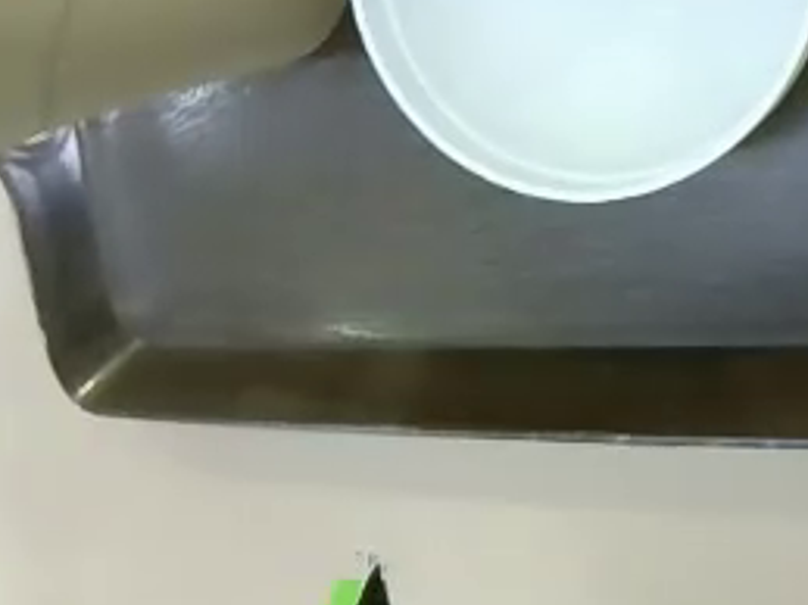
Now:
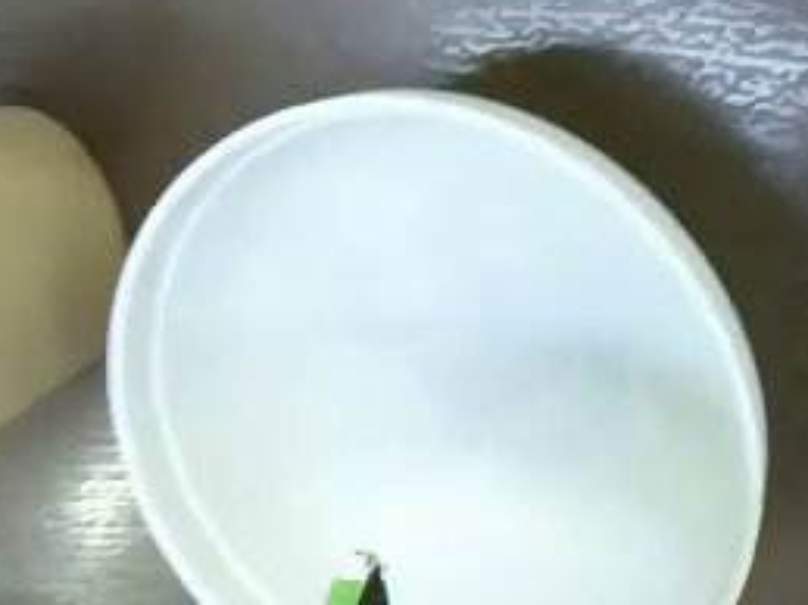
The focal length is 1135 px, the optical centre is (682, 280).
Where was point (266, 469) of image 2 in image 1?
[462, 22]
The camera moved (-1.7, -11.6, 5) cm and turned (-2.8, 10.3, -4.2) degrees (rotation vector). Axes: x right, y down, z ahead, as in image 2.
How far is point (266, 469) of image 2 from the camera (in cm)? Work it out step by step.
Same point in image 1: (462, 22)
Lens distortion: too large to triangulate
Depth by eye ~ 20.0 cm
